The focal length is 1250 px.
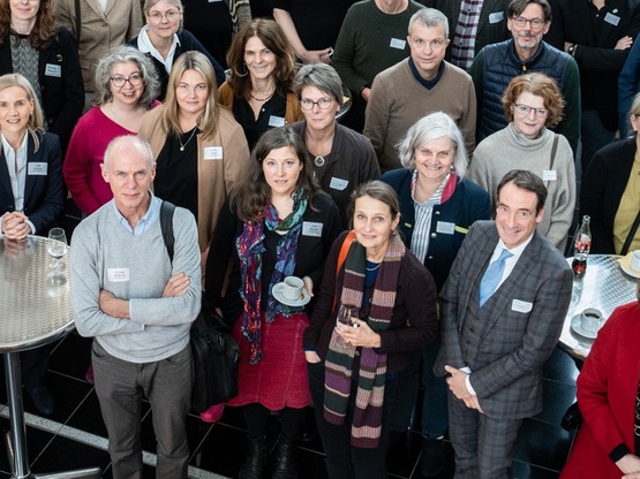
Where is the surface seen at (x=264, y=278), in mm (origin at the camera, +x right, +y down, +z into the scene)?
(-212, 147, 4760)

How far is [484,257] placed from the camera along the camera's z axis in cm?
440

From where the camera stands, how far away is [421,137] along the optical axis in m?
4.65

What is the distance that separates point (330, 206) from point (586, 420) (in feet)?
3.88

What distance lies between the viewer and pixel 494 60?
5.70 m

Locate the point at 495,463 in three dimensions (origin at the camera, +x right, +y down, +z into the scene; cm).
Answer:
(62, 80, 459)

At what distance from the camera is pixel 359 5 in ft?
19.6

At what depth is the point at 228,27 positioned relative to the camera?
6.26 meters

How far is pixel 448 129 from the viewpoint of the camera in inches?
183

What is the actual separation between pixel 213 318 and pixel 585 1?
9.31 feet

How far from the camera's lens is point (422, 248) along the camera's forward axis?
15.8 feet

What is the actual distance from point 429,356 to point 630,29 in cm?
231

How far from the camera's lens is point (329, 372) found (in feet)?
15.0

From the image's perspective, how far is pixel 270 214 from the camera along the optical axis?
15.3 ft

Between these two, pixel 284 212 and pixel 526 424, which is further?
pixel 526 424

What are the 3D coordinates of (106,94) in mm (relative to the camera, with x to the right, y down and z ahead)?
(-936, -636, 5426)

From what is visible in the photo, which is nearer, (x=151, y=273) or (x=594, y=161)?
(x=151, y=273)

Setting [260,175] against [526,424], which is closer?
[260,175]

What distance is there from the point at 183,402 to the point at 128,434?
28 cm

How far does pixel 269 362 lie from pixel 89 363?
137 centimetres

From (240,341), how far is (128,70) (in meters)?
1.21
